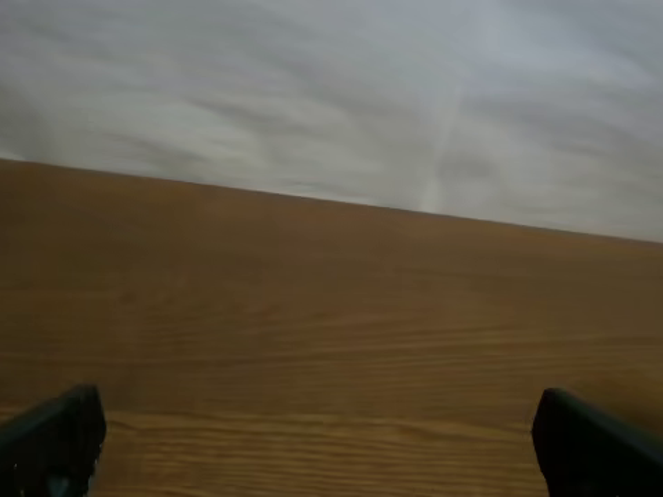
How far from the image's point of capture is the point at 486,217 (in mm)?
707

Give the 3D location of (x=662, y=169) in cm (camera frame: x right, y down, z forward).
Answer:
(50.5, -12.1, 70.0)

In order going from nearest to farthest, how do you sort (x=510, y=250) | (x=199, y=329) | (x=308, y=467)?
1. (x=308, y=467)
2. (x=199, y=329)
3. (x=510, y=250)

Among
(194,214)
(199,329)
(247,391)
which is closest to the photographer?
(247,391)

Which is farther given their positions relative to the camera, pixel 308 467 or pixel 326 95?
pixel 326 95

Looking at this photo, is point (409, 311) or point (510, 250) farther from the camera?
point (510, 250)

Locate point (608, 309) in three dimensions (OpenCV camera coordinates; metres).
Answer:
(0.322, 0.072, 0.530)

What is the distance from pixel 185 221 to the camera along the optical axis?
52.0 cm

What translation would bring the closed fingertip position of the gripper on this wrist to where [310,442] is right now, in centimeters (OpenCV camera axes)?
(-1.1, 9.2, 19.8)

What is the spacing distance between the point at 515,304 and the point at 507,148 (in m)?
0.259

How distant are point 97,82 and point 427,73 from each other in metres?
0.417

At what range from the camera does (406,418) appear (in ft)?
1.077

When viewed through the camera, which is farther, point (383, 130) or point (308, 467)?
point (383, 130)

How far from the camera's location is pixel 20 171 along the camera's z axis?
55.0cm

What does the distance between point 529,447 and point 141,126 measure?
55.2 centimetres

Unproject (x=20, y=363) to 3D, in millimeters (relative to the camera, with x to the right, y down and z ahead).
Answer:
(-218, 81, 302)

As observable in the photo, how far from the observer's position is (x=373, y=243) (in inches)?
22.14

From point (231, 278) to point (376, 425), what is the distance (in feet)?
0.665

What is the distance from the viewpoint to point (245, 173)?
0.623 m

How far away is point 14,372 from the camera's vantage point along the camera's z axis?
11.58 inches

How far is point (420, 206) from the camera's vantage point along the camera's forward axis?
68.2 cm

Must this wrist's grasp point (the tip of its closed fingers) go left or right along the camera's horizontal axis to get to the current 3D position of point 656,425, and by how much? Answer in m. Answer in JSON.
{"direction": "right", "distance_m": 0.269}

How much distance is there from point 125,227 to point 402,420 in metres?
0.351

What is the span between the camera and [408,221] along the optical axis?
0.645 metres

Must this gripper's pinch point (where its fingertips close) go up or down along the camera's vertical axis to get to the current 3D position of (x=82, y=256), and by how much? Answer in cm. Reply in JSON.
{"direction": "up", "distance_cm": 2.9}

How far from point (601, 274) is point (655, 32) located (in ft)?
1.050

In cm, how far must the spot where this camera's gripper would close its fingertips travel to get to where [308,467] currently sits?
20.9
